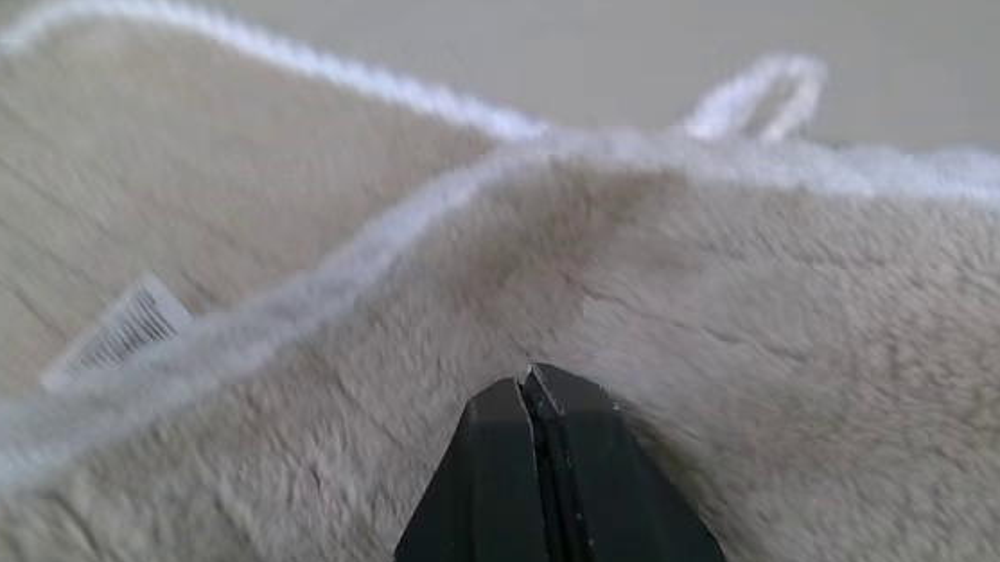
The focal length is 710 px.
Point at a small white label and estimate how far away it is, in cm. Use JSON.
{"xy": [117, 325], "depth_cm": 11.8}
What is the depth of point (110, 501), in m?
0.085
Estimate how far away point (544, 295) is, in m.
0.106
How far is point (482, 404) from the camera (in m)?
0.081
